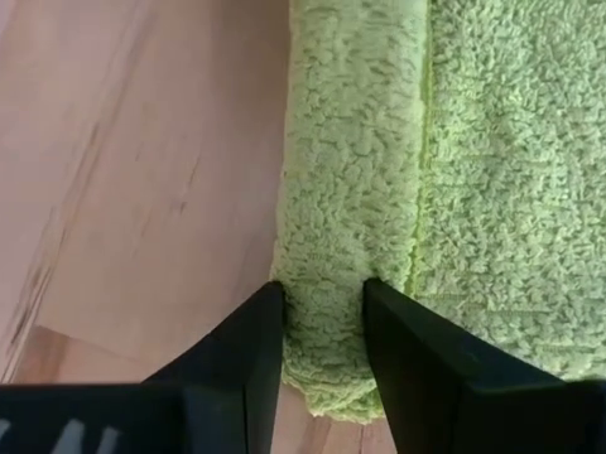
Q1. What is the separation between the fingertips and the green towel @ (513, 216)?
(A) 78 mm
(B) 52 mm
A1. B

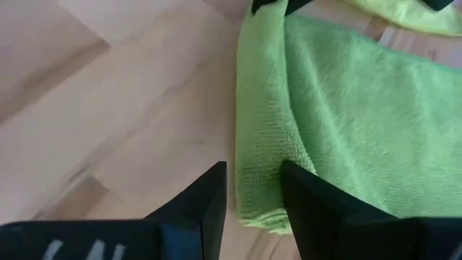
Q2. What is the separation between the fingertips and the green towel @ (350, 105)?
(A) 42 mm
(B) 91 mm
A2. B

